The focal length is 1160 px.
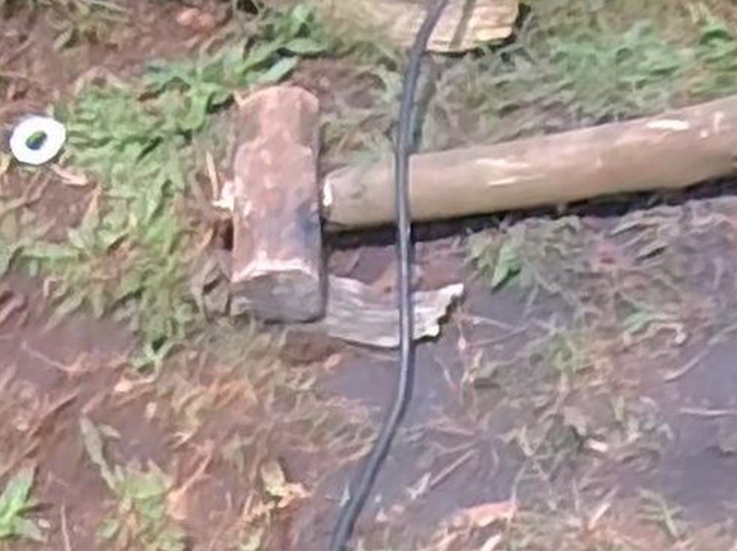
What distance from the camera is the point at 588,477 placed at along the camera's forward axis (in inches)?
22.10

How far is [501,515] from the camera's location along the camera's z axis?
0.559 meters

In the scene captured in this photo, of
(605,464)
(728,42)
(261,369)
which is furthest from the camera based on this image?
(728,42)

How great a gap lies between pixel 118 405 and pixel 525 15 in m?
0.344

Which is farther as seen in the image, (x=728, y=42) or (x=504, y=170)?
(x=728, y=42)

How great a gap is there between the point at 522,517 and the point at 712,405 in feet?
0.376

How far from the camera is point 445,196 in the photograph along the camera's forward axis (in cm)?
63.9

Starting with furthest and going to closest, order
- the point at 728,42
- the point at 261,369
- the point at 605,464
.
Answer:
the point at 728,42 > the point at 261,369 > the point at 605,464

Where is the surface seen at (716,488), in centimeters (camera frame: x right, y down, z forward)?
(17.0, 10.4, 55.4)

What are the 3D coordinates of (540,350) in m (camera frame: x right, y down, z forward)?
(0.090, 0.039, 0.604)

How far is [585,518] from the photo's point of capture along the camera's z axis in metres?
0.550

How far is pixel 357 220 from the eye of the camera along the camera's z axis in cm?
63.7

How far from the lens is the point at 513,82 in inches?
27.75

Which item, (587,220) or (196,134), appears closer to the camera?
(587,220)

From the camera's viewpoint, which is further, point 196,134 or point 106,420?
point 196,134

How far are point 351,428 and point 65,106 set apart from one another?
0.983 ft

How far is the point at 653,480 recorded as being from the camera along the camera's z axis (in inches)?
21.96

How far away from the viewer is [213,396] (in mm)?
623

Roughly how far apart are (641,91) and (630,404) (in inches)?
8.29

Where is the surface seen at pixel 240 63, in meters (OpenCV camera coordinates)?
(-0.080, -0.133, 0.737)

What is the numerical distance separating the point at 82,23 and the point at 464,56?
259 mm

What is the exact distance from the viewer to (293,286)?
61.1 centimetres

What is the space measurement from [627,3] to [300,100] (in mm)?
224
